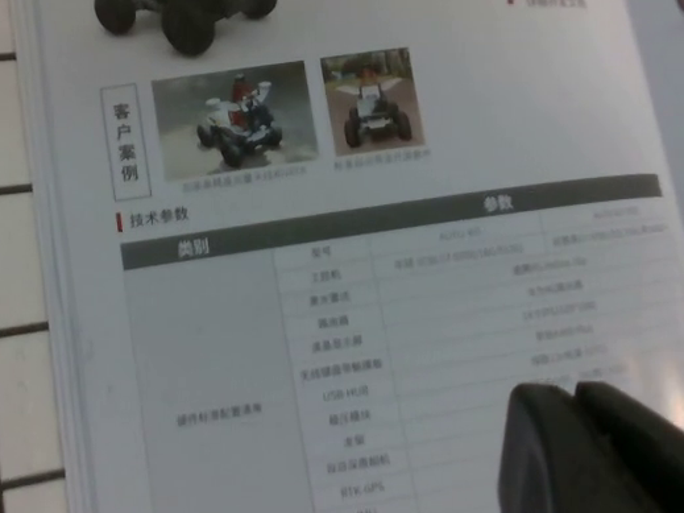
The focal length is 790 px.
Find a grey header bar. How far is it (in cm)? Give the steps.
Location: (389, 218)
Edge pixels: (123, 256), (658, 182)
Size in the image = sqrt((658 - 123)**2 + (256 - 182)**2) = 540 px
Real size ~ 19.1 cm
Depth = focal length * real size / size in the image = 790 * 19.1 / 540 = 27.9 cm
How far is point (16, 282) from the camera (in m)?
0.24
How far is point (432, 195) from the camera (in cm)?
26.8
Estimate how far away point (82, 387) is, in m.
0.24
